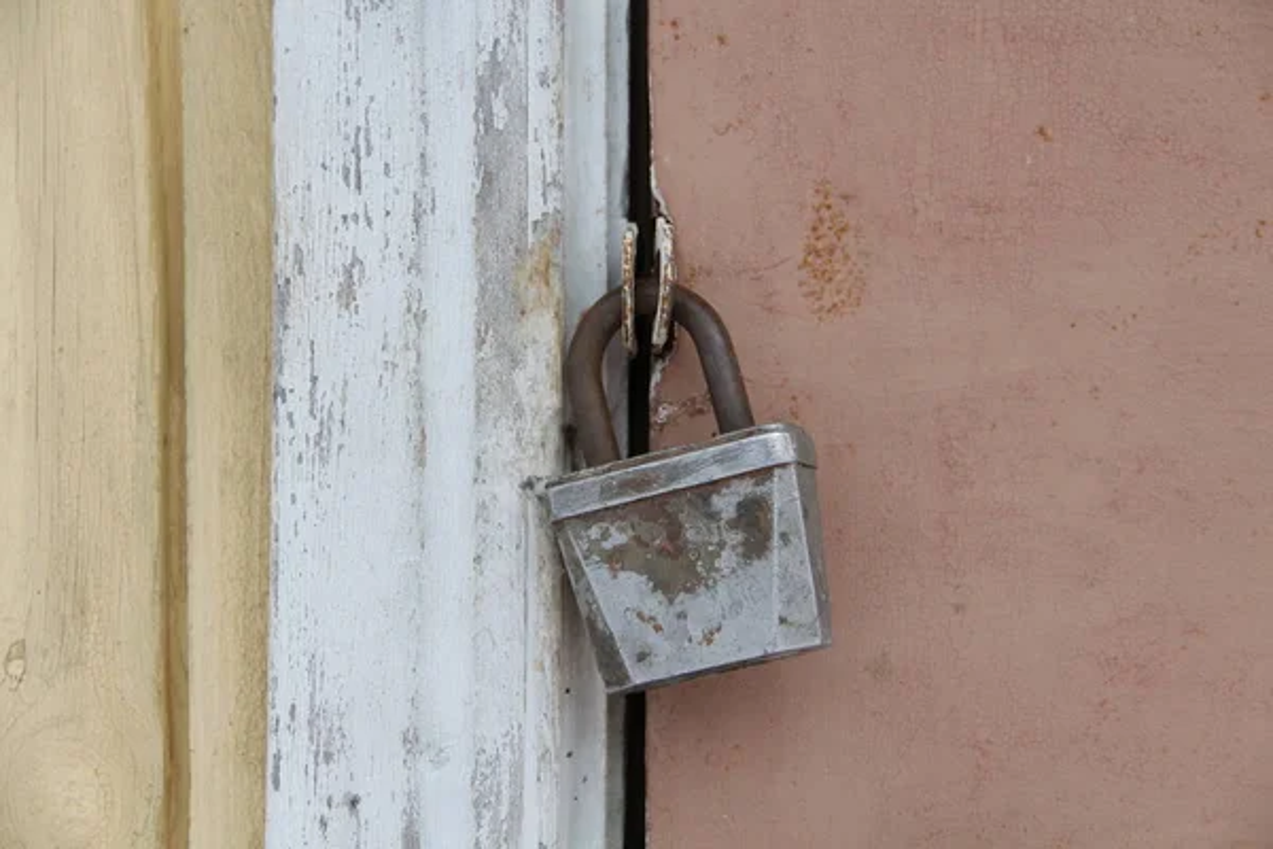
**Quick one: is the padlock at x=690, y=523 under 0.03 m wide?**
no

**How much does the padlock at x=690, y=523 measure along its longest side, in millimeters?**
The maximum extent of the padlock at x=690, y=523 is roughly 112 mm.

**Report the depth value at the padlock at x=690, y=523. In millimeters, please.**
The camera is separated from the padlock at x=690, y=523 by 599 mm.

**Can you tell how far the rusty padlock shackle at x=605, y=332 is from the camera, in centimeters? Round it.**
The camera is separated from the rusty padlock shackle at x=605, y=332 by 63 cm.

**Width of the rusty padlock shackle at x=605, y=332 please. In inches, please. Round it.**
To grasp the rusty padlock shackle at x=605, y=332, the gripper must open about 2 in.

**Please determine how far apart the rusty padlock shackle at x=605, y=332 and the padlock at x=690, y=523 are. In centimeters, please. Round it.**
Straight-line distance, the rusty padlock shackle at x=605, y=332 to the padlock at x=690, y=523: 7 cm.

